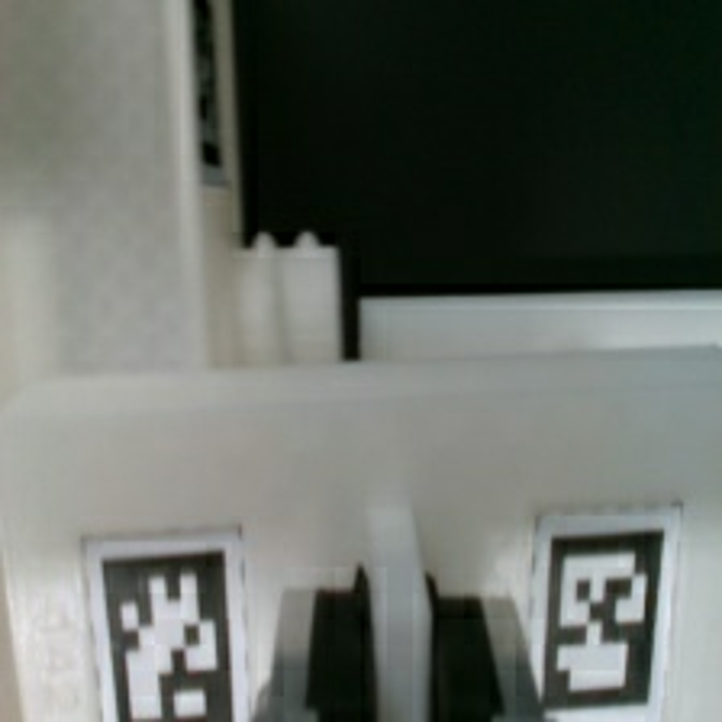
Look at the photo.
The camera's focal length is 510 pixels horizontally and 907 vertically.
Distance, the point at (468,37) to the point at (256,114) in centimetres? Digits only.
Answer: 5.9
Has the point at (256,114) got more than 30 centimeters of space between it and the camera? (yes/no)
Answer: No.
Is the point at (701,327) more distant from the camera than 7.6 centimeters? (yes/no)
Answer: Yes.
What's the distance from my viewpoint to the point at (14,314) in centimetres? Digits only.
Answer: 13.5
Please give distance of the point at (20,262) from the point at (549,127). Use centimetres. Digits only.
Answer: 14.5
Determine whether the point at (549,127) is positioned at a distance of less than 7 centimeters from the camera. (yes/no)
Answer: No.
